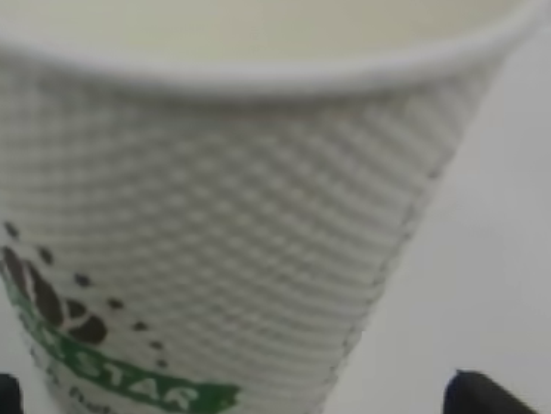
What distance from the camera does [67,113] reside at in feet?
0.232

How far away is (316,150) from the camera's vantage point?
7.6 cm

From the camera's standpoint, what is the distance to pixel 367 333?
20.4 cm

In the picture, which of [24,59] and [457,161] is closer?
[24,59]

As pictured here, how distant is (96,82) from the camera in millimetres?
67

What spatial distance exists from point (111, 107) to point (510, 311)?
17.6cm

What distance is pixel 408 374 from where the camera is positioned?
0.639ft

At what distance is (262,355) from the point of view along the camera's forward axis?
0.106 metres

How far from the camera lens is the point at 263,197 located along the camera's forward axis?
0.079 m

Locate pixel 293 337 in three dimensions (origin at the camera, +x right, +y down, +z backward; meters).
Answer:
(0.003, 0.019, -0.106)

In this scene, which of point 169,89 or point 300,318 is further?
point 300,318

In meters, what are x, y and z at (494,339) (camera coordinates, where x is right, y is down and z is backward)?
(0.061, 0.037, -0.208)

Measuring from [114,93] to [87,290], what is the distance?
0.117ft

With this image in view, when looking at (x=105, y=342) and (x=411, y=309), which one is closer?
(x=105, y=342)

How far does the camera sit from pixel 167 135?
71mm

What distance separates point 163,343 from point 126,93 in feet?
0.146

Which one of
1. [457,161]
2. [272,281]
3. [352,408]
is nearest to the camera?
[272,281]

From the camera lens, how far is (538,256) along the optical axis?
238 mm

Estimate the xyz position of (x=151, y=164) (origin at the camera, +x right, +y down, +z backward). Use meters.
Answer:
(-0.013, -0.004, -0.074)

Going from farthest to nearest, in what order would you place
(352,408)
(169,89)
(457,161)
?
(457,161) > (352,408) > (169,89)

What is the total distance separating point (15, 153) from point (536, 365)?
16.7 cm

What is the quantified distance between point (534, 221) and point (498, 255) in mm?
25
